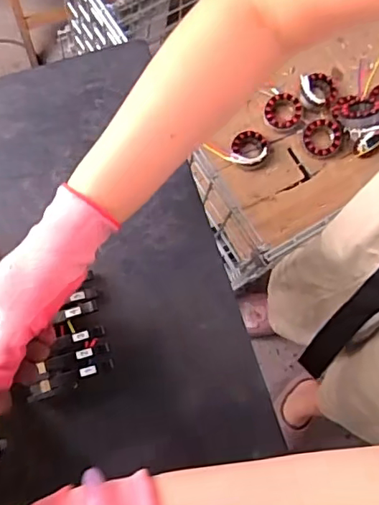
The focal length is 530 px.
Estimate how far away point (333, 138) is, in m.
1.193
